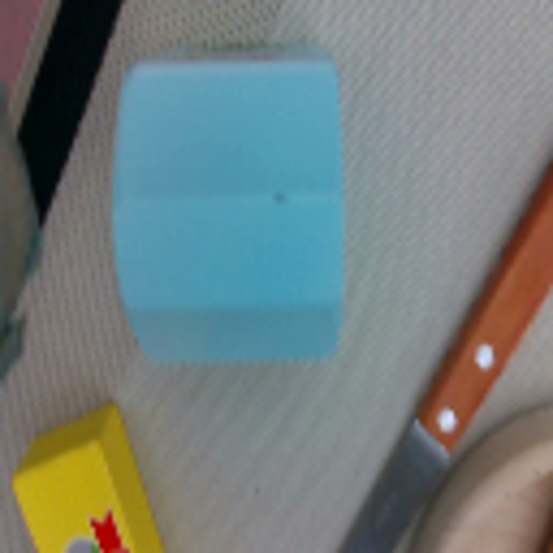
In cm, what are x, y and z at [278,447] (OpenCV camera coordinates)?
(0.1, 4.6, 19.5)

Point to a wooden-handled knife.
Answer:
(486, 356)

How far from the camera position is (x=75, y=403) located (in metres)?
0.183

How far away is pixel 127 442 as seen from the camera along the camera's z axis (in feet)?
0.608

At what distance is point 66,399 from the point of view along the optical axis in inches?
7.19

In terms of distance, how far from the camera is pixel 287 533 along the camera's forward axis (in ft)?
0.664

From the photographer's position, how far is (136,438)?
18.7 centimetres

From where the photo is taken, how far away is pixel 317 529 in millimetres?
204

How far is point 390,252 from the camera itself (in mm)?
185

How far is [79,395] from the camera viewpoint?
0.183m
